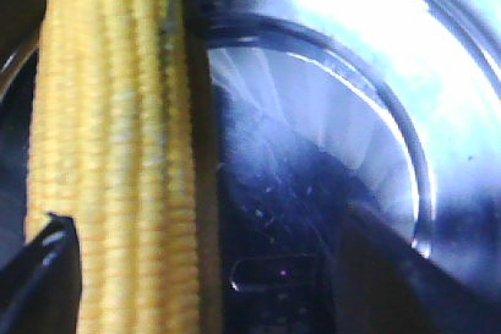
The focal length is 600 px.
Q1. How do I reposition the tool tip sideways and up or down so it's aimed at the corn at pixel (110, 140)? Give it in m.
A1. left 0.023, then up 0.007

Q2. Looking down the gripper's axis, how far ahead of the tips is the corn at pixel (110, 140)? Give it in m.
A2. 0.037

